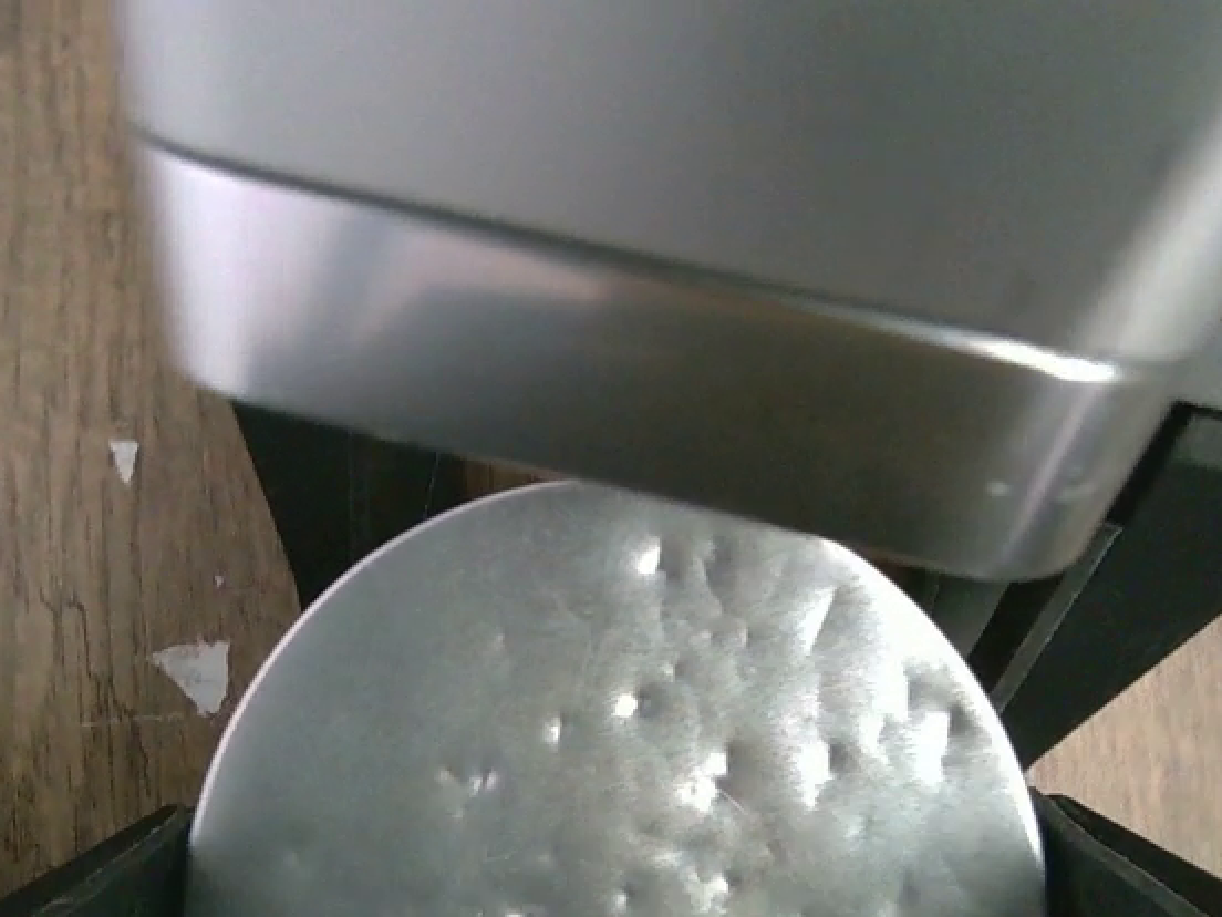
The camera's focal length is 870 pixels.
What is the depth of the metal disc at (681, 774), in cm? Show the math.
Physical size ≈ 7.8 cm
Edge pixels: (211, 774), (1019, 774)
Size in pixels = 1019 - 211 = 808 px
Depth = focal length · physical size / size in pixels = 870 · 7.8 / 808 = 8.4 cm
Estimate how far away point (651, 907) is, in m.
0.081
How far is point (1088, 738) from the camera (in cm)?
14.7
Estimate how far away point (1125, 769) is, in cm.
14.6
